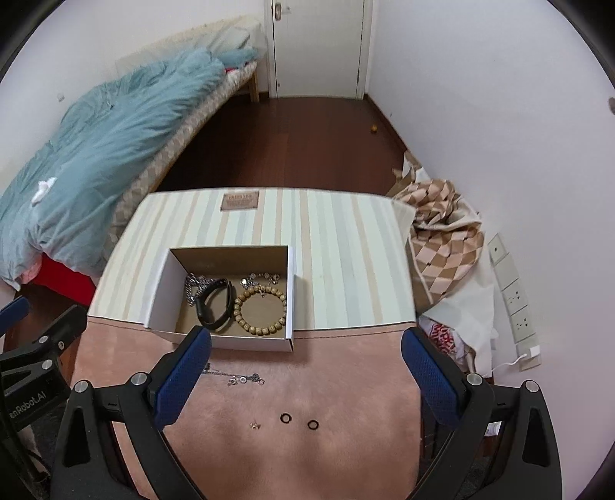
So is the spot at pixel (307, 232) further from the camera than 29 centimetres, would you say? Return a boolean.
True
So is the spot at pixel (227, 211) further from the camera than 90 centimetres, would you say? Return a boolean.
False
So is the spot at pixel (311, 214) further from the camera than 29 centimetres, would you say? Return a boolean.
True
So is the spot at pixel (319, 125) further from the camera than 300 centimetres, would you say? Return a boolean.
False
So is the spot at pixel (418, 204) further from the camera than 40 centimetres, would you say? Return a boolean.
True
